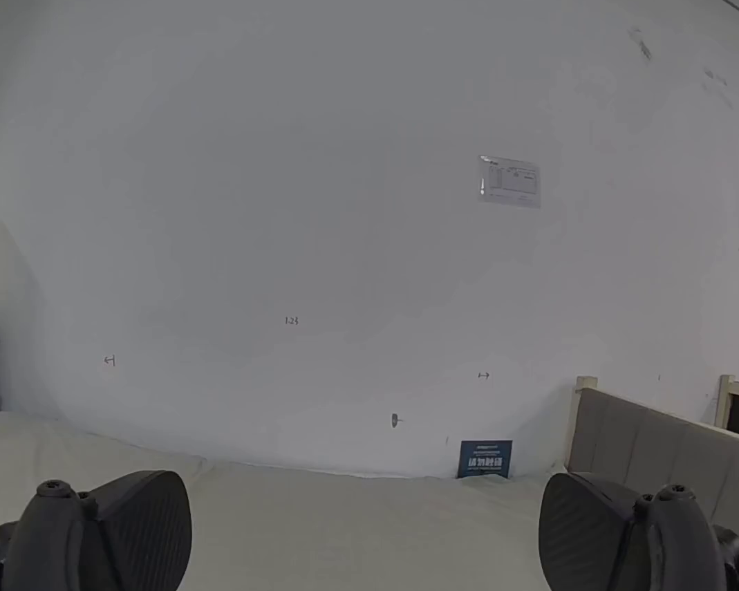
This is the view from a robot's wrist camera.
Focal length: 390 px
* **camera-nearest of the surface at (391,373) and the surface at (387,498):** the surface at (387,498)
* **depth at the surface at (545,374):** 121cm
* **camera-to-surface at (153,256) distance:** 118cm
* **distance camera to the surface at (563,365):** 121cm
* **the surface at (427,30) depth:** 124cm
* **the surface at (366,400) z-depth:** 118cm
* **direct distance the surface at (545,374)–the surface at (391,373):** 52cm
